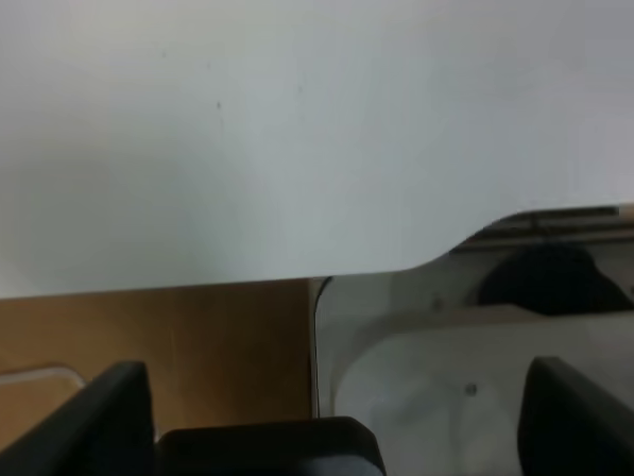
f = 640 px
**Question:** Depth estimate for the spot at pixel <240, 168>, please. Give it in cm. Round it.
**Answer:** It's roughly 15 cm from the lens.

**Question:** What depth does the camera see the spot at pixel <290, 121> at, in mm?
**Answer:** It's roughly 146 mm from the lens.

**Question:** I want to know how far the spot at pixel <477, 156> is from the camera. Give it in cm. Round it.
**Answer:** The camera is 15 cm from the spot at pixel <477, 156>.

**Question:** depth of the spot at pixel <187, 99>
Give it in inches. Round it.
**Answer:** 6 in or so.

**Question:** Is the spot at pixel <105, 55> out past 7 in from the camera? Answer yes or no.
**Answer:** no

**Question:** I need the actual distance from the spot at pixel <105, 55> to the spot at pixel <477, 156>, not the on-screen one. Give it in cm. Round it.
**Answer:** The distance is about 9 cm.

